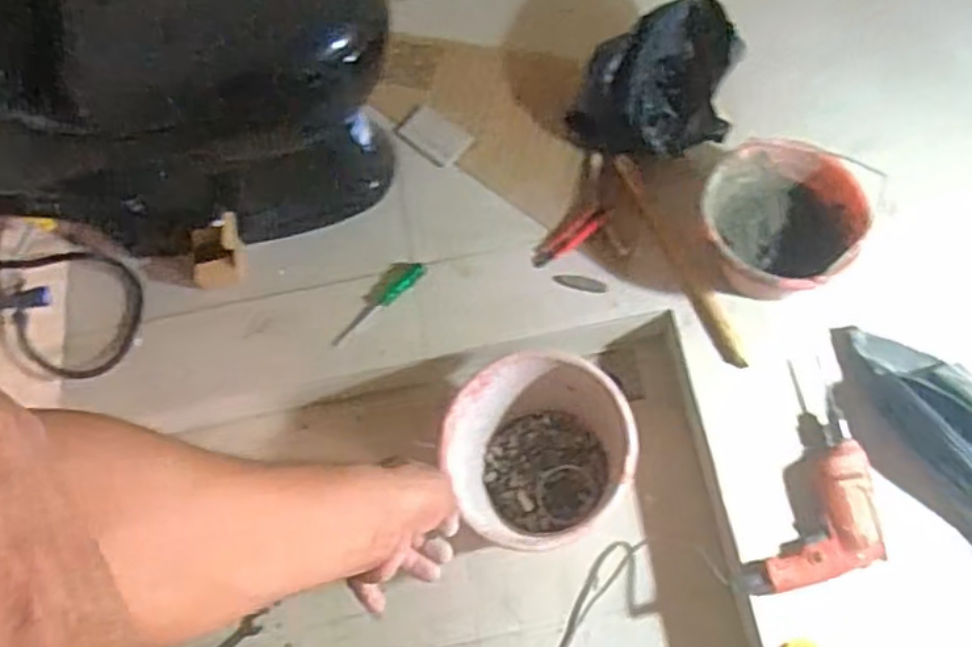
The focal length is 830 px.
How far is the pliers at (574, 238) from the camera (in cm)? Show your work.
Edge pixels: (532, 264), (604, 209)
Actual span parallel to the image plane ≈ 15.4 cm
Span in pixels = √((604 − 532)² + (264 − 209)²) = 91 px
Depth = focal length × actual span ÷ span in pixels = 830 × 15.4 ÷ 91 = 140.5 cm
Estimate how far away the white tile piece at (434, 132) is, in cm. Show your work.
Edge pixels: (406, 117), (462, 157)
Actual span parallel to the image plane ≈ 12.7 cm
Span in pixels = √((462 − 406)² + (157 − 117)²) = 69 px
Depth = focal length × actual span ÷ span in pixels = 830 × 12.7 ÷ 69 = 152.8 cm
